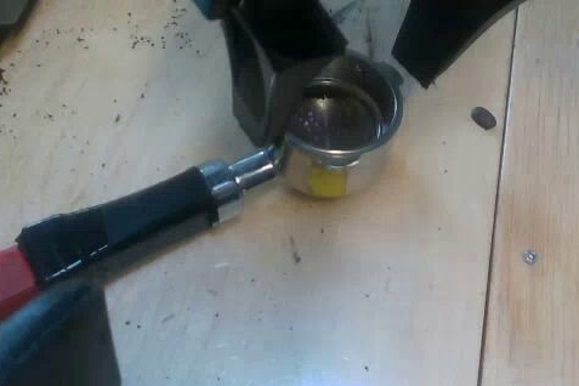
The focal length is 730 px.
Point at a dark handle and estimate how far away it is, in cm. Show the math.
Position in the image: (58, 245)
Opposite edges: (25, 258), (211, 194)
Apparent size = √((211 - 25)² + (258 - 194)²) = 197 px
Real size ≈ 7.1 cm
Depth = focal length × real size / apparent size = 730 × 7.1 / 197 = 26.3 cm
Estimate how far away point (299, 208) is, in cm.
31.8
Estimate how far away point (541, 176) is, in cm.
33.5
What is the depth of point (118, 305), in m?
0.291
